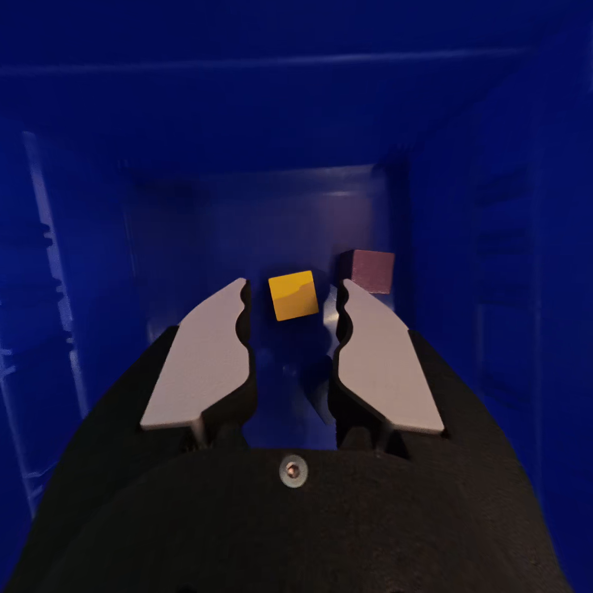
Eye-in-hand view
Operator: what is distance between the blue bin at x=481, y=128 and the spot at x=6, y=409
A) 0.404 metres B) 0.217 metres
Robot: B
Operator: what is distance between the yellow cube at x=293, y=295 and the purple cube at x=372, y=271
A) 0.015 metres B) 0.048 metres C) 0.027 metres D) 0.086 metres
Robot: B
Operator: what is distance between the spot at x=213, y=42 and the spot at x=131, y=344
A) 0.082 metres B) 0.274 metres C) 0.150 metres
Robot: C
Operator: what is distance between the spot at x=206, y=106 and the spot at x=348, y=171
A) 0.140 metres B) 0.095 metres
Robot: B
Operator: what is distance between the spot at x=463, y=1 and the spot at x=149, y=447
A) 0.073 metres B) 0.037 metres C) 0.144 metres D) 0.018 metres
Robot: C
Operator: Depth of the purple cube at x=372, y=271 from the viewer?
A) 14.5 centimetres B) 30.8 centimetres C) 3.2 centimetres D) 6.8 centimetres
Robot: A
